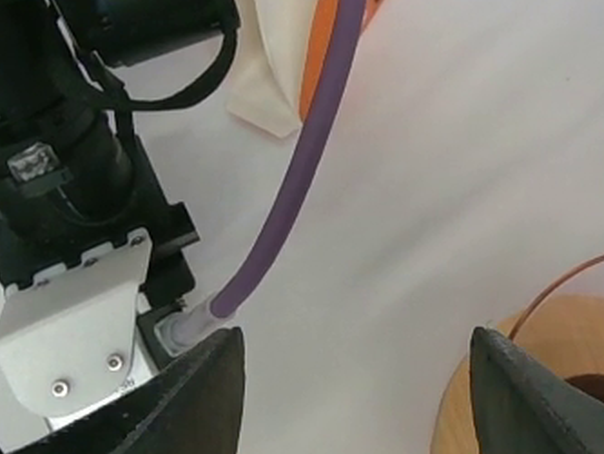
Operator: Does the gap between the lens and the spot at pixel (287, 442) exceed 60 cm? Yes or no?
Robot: no
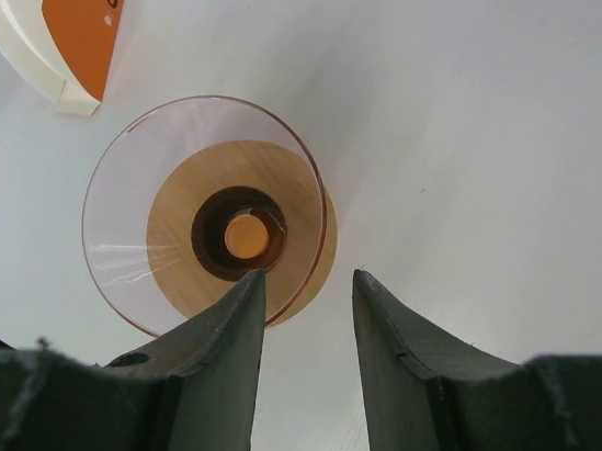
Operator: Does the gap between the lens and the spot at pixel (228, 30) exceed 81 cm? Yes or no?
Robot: no
